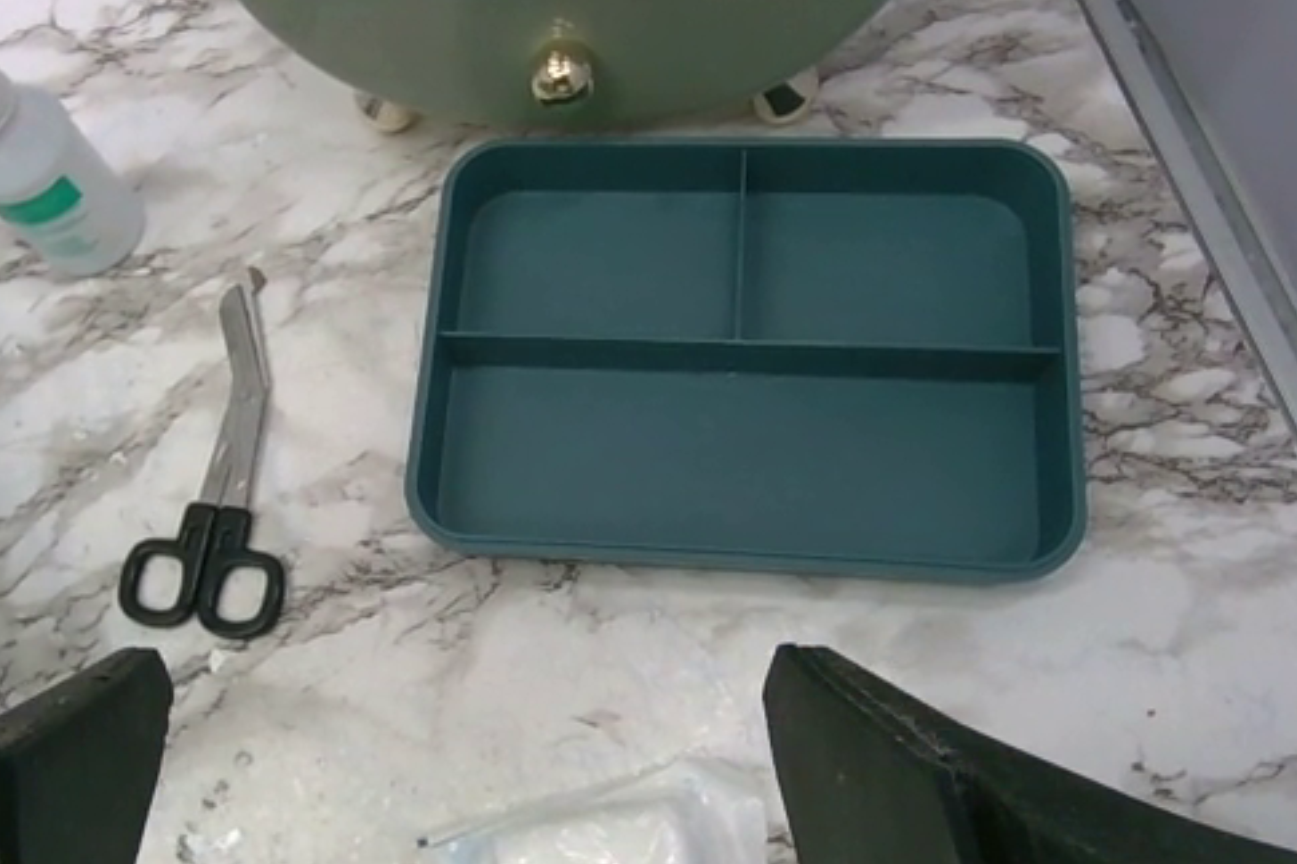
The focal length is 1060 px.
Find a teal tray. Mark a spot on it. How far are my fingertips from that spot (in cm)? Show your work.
Where the fingertips would meet: at (464, 666), depth ≈ 14.9 cm
Teal tray: at (784, 357), depth ≈ 36.4 cm
Forward = object depth - fingertip depth = 36.4 - 14.9 = 21.5 cm
Right of the fingertips ≈ 10.1 cm
Down from the fingertips ≈ -8.0 cm
Straight-line distance = √(forward² + right² + down²) = √(21.5² + 10.1² + (-8.0)²) = 25.1 cm
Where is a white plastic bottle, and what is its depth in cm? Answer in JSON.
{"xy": [22, 159], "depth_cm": 36.3}
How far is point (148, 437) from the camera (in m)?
0.40
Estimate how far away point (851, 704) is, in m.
0.12
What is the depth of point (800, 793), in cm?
13.4
